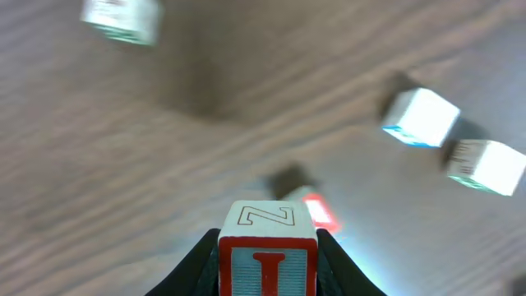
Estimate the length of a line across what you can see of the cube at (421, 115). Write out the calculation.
Real size ≈ 4.0 cm
Edge pixels: (406, 143), (435, 93)
Size in the image = √((435 - 406)² + (143 - 93)²) = 58 px
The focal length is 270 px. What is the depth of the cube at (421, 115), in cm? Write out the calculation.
Depth = focal length × real size / size in the image = 270 × 4.0 / 58 = 18.6 cm
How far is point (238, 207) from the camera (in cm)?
9.8
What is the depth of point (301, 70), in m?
0.205
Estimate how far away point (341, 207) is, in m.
0.209
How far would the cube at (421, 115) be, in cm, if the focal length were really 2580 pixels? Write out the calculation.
Depth = focal length × real size / size in the image = 2580 × 4.0 / 58 = 177.9 cm
